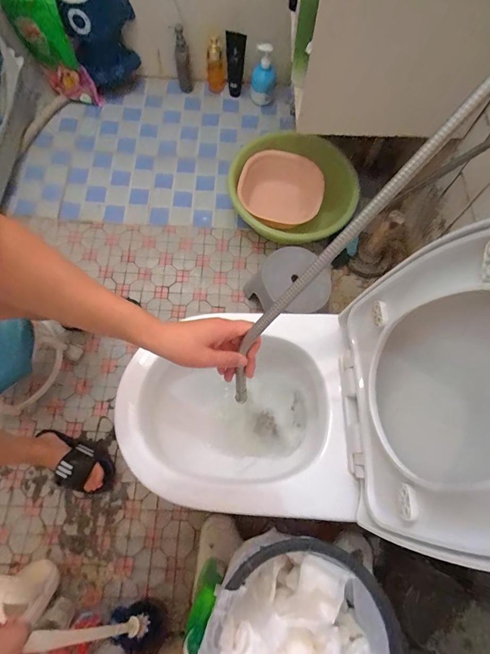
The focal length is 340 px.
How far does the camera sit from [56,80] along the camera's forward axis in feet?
4.301

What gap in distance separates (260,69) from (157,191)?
2.016ft

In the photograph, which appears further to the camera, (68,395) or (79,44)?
(79,44)

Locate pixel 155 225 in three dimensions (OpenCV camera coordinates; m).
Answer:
(-0.312, -0.355, 1.190)

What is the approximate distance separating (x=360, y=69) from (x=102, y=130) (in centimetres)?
103.4

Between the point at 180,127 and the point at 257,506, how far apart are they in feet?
4.501

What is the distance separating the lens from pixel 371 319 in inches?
20.64

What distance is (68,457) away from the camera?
2.745 feet

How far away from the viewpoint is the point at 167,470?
1.828 ft

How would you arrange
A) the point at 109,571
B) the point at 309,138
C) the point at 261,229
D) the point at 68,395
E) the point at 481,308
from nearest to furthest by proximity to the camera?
the point at 481,308, the point at 109,571, the point at 68,395, the point at 261,229, the point at 309,138

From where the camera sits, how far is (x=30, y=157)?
124.9cm

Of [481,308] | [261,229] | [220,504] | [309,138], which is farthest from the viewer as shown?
[309,138]

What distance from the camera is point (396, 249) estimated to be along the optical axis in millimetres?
1108

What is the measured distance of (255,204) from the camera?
4.381ft

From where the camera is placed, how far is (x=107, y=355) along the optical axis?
3.307 feet

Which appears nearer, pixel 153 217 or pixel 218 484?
pixel 218 484

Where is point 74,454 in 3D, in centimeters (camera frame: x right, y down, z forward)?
(-42.7, 31.9, 85.0)

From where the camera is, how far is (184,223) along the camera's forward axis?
1186 mm

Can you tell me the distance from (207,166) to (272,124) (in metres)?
0.302

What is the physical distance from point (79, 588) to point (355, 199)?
1.377 metres

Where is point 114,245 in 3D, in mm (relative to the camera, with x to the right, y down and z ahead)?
(-443, -275, 1154)

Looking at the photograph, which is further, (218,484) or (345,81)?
(345,81)

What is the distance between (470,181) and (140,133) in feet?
3.828
